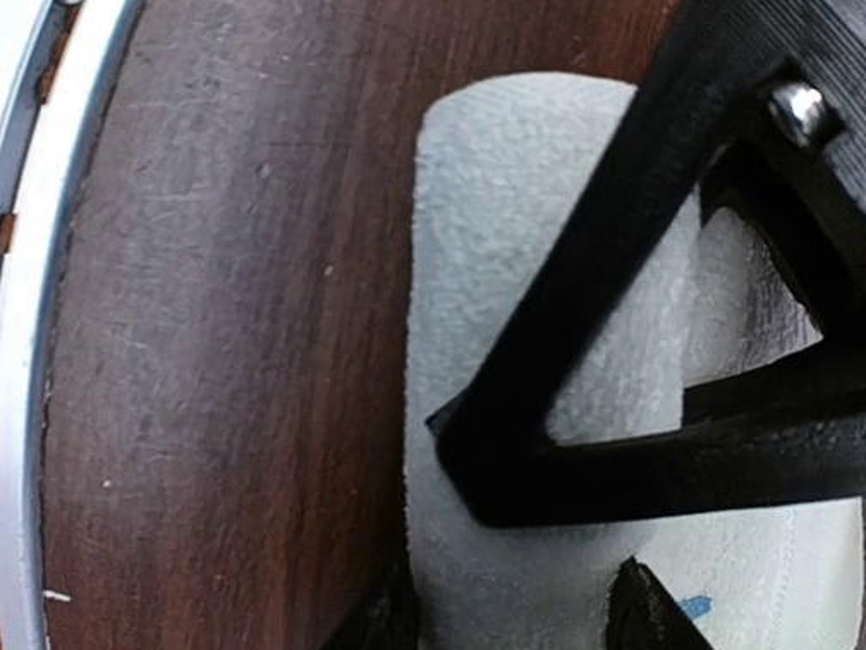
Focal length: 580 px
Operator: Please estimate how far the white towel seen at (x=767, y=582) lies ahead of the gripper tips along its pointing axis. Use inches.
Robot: 0.6 inches.
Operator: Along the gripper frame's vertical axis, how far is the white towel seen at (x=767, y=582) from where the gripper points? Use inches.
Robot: 1.0 inches down.
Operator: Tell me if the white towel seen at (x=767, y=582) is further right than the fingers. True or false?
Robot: True.
